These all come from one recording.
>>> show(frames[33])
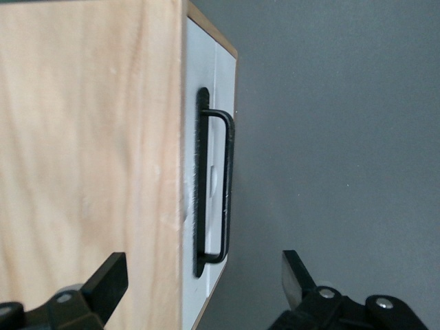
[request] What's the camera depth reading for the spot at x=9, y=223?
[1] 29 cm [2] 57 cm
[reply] 1
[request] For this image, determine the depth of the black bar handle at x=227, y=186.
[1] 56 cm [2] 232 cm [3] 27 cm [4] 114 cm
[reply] 3
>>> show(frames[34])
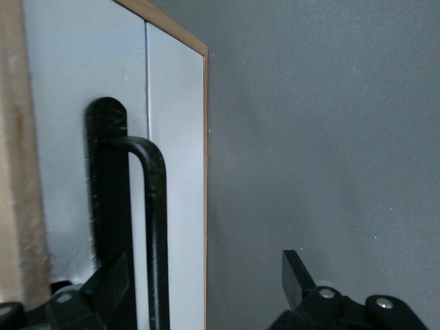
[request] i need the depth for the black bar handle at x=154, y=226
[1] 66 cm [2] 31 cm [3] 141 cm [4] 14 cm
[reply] 4
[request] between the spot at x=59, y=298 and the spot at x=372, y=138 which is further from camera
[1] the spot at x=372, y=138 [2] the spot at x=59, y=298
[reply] 1
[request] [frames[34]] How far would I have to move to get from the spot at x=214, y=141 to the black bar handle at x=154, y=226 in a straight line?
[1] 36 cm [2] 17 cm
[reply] 2
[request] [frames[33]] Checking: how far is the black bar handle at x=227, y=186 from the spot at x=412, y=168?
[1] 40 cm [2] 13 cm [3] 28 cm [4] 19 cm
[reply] 3
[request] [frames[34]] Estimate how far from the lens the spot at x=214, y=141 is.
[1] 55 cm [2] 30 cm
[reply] 2
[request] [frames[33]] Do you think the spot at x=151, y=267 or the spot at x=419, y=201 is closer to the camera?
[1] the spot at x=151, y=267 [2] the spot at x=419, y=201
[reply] 1
